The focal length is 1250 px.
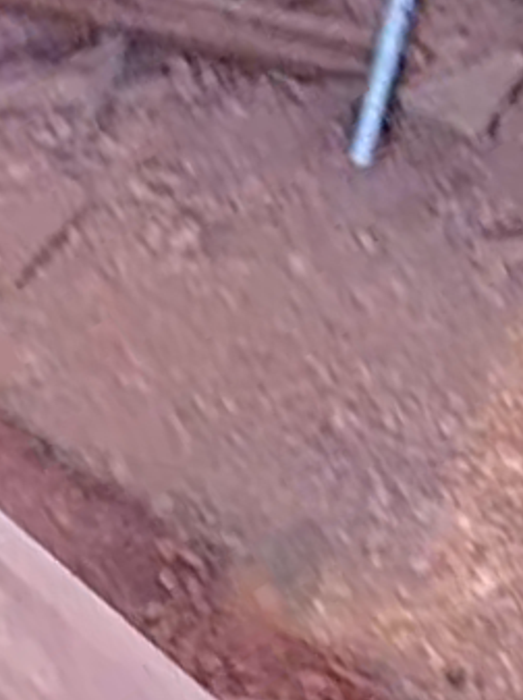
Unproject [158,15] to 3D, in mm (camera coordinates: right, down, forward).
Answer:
(-86, -285, 1108)

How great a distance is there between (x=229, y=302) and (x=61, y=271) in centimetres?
13.3

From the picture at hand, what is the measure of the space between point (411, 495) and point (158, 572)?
186mm

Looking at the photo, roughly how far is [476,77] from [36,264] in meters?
0.391

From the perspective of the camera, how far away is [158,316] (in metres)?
0.968

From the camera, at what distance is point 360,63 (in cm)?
106.8

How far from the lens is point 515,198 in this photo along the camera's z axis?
99.5cm

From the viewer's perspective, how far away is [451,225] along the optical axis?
3.304 feet

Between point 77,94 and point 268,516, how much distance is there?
0.415m

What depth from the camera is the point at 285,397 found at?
36.47 inches

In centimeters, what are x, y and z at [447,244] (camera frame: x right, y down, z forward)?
(15.0, -8.4, 100.3)

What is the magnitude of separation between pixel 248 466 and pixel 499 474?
182 mm

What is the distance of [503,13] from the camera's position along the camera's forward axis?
1.065m

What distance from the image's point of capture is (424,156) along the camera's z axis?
3.362 ft

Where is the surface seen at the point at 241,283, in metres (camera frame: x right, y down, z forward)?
(-0.014, -0.051, 0.986)

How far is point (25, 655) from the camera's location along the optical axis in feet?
2.262

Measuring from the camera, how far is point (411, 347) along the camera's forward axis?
959 millimetres
